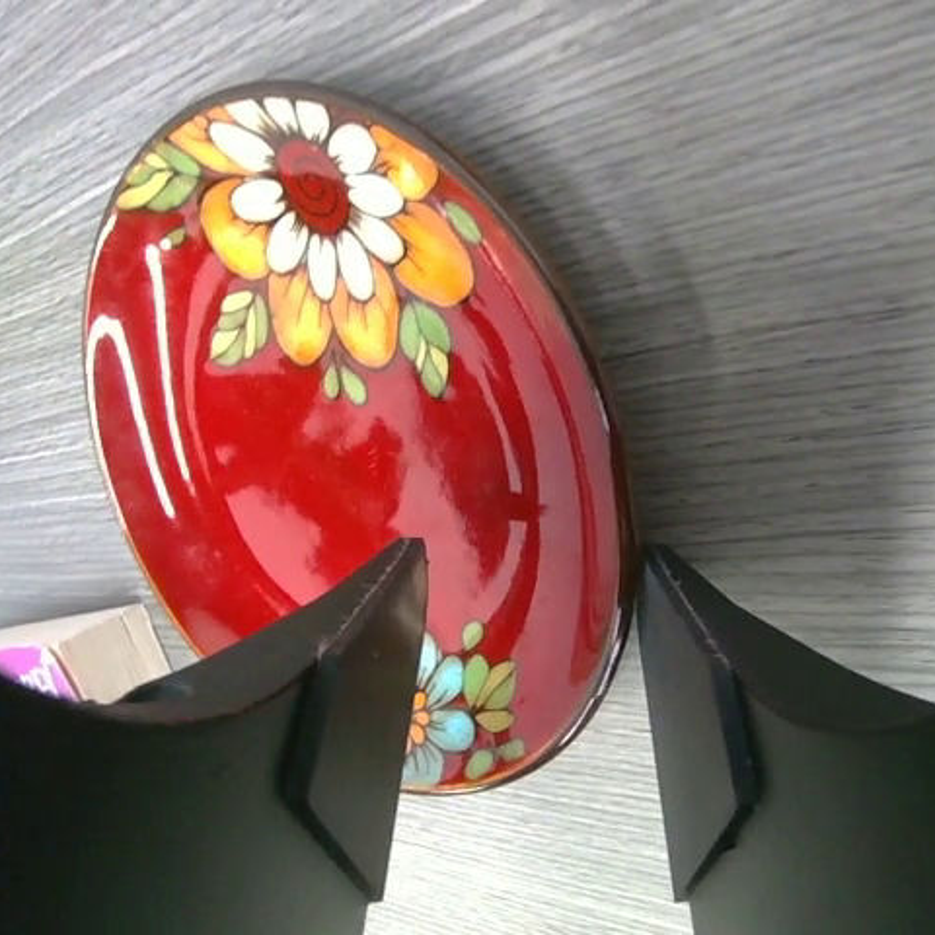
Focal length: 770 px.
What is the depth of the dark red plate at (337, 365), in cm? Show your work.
Real size ≈ 15.1 cm
Opposite edges: (173, 121), (539, 760)
Apparent size = √((539 - 173)² + (760 - 121)²) = 736 px
Depth = focal length · real size / apparent size = 770 · 15.1 / 736 = 15.8 cm
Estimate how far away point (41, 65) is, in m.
0.199
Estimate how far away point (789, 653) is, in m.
0.089
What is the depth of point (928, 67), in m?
0.105
